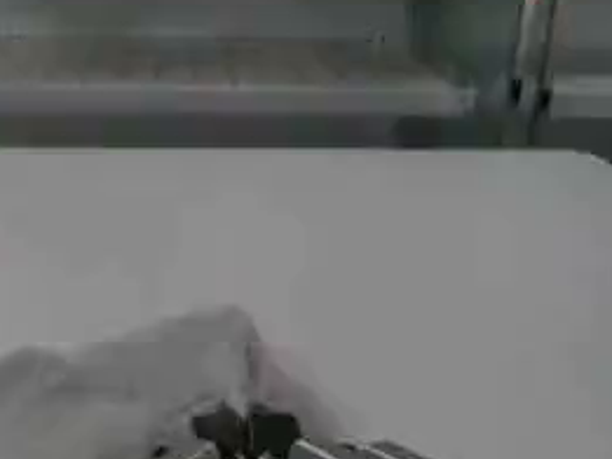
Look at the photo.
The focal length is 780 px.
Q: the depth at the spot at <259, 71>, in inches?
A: 49.4in from the camera.
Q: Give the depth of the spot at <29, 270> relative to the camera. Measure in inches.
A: The camera is 16.0in from the spot at <29, 270>.
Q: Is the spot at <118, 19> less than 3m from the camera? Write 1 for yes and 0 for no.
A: 1
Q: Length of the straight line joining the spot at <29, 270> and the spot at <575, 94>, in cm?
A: My estimate is 104.0cm.
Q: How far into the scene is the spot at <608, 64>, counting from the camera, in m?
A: Roughly 1.483m.
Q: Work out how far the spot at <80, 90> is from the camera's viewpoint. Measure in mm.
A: I'd say 1125mm.
